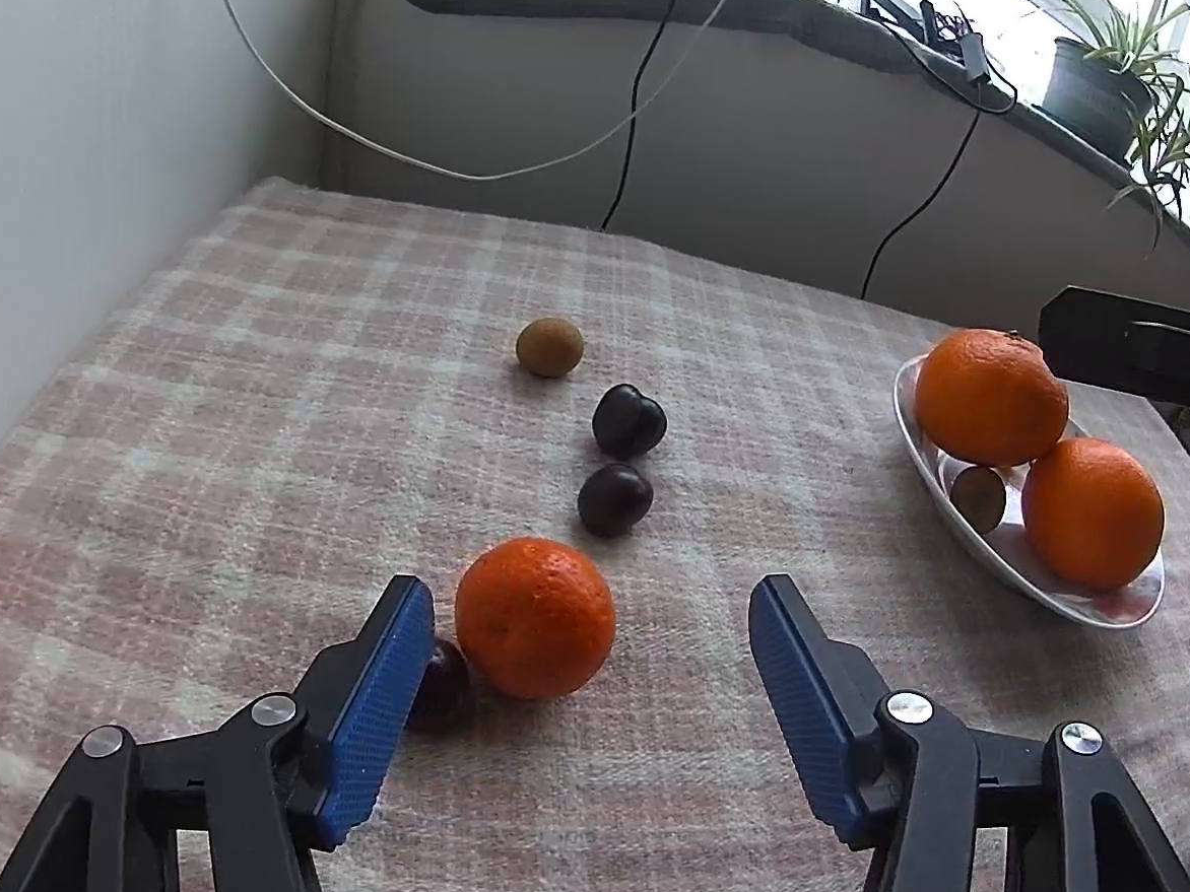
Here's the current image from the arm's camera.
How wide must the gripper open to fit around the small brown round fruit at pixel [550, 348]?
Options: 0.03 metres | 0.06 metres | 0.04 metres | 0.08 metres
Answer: 0.03 metres
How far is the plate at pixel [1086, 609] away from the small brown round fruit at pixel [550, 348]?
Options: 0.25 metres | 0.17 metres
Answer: 0.25 metres
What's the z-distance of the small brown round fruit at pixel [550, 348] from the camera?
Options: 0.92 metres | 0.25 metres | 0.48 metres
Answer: 0.25 metres
